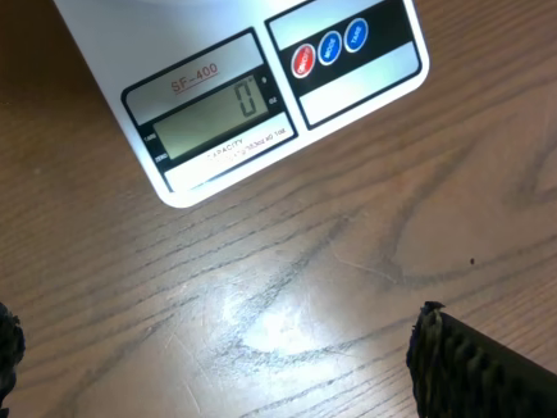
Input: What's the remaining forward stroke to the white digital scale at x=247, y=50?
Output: 12.7 centimetres.
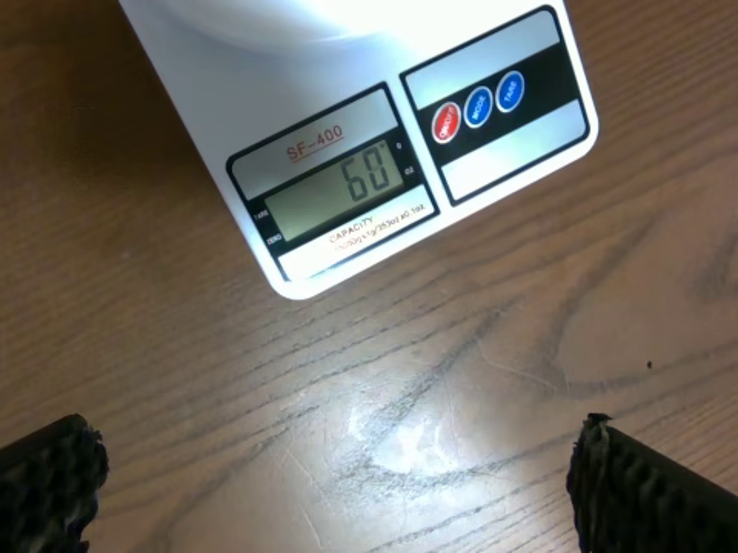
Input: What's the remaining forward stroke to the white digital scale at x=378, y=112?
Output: 12.5 centimetres.
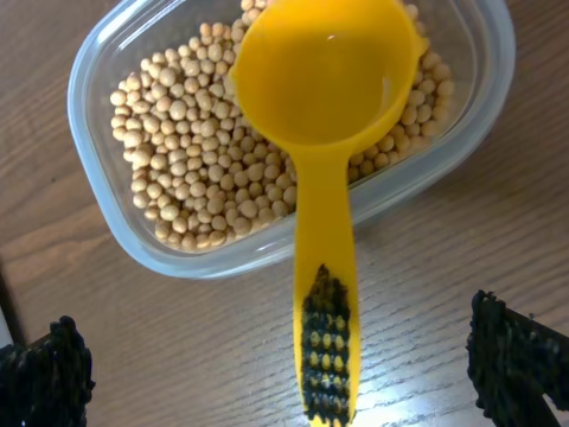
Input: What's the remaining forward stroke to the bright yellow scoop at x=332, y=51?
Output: 9.1 centimetres.
